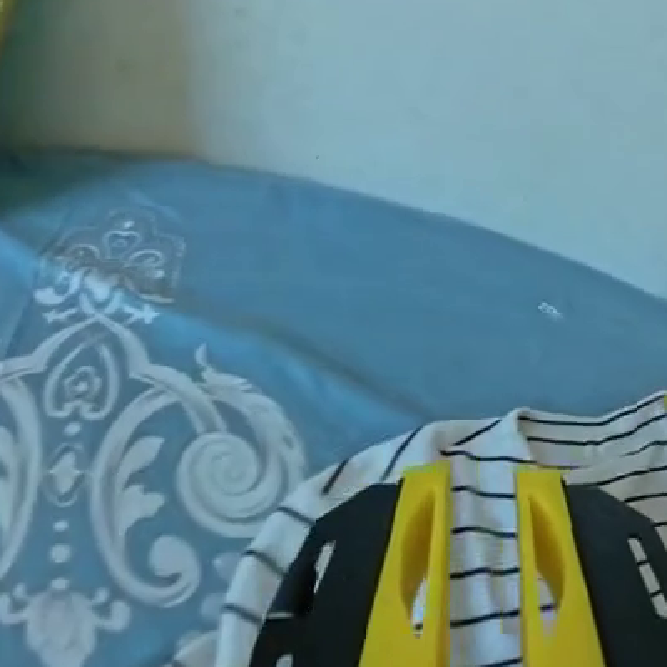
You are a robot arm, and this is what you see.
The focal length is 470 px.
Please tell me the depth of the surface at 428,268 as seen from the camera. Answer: That's 56.2 cm.
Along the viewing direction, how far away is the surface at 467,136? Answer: Approximately 64.3 cm.
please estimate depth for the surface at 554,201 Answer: Close to 70.1 cm.
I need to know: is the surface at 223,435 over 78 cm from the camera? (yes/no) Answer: no
